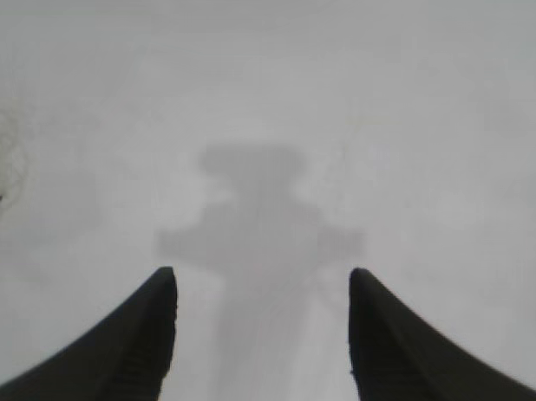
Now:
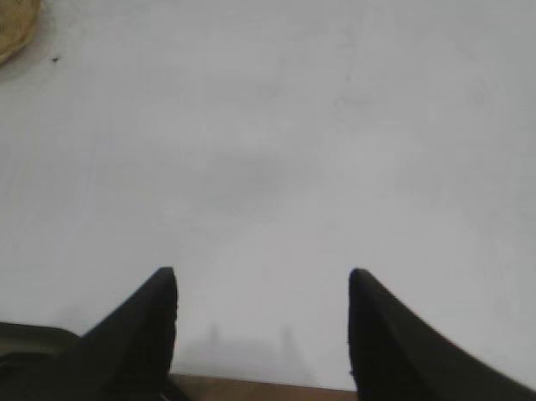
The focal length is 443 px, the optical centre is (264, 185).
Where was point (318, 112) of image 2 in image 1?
[295, 264]
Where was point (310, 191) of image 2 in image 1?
[282, 357]
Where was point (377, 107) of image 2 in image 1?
[359, 257]
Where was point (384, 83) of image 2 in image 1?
[369, 226]
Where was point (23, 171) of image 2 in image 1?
out of view
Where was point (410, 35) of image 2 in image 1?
[406, 161]
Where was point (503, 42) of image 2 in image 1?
[514, 164]
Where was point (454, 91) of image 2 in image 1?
[446, 233]
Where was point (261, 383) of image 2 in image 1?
out of view
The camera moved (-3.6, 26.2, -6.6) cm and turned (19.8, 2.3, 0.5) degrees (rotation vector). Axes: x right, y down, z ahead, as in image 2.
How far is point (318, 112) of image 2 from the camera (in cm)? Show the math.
Same point in image 1: (295, 264)
Lens distortion: small
Corrected for the turn = (295, 264) rotated by (-19.8, -2.3, -0.5) degrees = (281, 439)
Shift in y = 439 - 112 = 327 px
Pixels from centre = 439 - 185 = 254 px
Depth = (focal length · move down - pixels from centre · move ahead) / shift = (443 · 26.2 - 254 · (-6.6)) / 327 = (11606.6 - (-1676.4)) / 327 = 13283 / 327 = 40.6 cm
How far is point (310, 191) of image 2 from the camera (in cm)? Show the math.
Same point in image 1: (282, 357)
Lens distortion: small
Corrected for the turn = (282, 357) rotated by (-19.8, -2.3, -0.5) degrees = (269, 570)
Shift in y = 570 - 191 = 379 px
Pixels from centre = 570 - 185 = 385 px
Depth = (focal length · move down - pixels from centre · move ahead) / shift = (443 · 26.2 - 385 · (-6.6)) / 379 = (11606.6 - (-2541)) / 379 = 14147.6 / 379 = 37.3 cm
